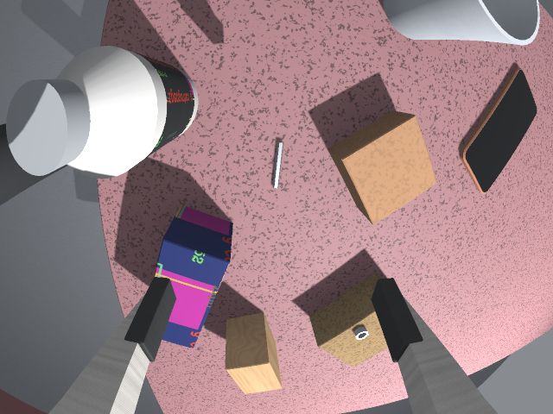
Taking the box at pixel <193, 269> as the reference, pixel <18, 342> is farther away by 1105 mm.
In the real scene, the phone at pixel <499, 132> and pixel <449, 99> are separated by 83 mm, point to point.
Depth-wise, of pixel <304, 291> and the block at pixel <251, 354>, the nearer is the block at pixel <251, 354>.
Measured from the camera, the nut at pixel <360, 333> is 229 mm away.
The segment joining the box at pixel <193, 269> and the bottle at pixel <99, 114> has a length of 123 mm.
